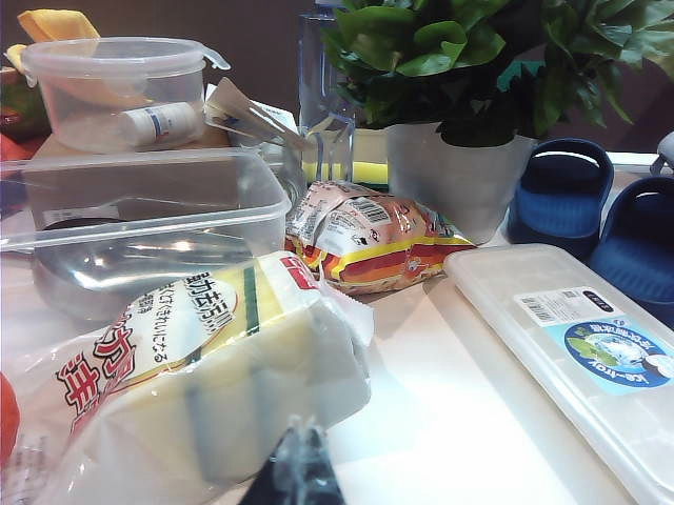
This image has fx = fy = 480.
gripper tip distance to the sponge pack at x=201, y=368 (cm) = 13.1
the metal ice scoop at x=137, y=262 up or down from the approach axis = down
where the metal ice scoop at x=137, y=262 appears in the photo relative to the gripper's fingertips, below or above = above
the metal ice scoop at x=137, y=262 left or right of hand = left
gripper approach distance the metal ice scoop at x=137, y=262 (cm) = 19.3
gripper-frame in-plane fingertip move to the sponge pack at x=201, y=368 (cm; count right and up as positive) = -5.6, -7.5
